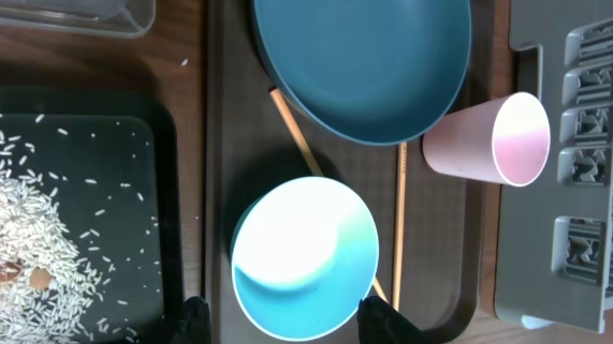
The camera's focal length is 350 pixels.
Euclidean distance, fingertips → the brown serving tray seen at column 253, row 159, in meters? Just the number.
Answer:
0.196
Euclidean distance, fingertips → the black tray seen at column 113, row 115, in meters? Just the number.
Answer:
0.202
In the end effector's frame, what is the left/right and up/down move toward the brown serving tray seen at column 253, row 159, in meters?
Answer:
left: 0.022; down: 0.028
